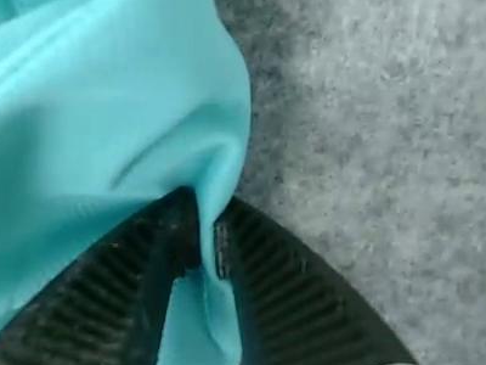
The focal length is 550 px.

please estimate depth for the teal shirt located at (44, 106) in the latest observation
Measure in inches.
4 inches
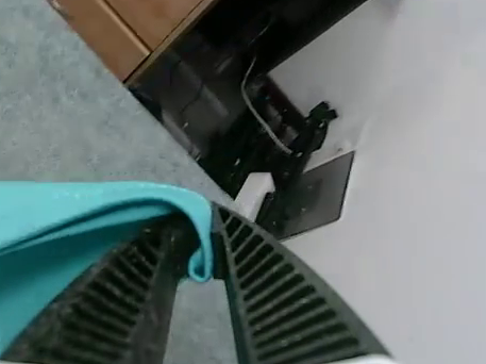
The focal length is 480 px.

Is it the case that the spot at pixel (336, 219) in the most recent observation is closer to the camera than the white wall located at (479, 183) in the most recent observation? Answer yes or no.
no
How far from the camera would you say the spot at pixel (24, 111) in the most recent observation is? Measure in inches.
15 inches
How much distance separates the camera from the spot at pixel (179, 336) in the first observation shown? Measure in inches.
5 inches
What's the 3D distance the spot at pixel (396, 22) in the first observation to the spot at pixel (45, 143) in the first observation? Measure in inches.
3 inches
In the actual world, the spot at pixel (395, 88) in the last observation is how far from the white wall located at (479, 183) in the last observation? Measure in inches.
17 inches
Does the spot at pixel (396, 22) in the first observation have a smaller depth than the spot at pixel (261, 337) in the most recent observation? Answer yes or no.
no
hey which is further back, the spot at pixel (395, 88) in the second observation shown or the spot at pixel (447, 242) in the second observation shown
the spot at pixel (395, 88) in the second observation shown
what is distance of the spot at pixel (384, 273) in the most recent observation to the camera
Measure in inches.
33 inches
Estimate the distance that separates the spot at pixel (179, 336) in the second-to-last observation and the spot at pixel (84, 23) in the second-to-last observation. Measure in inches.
3 inches
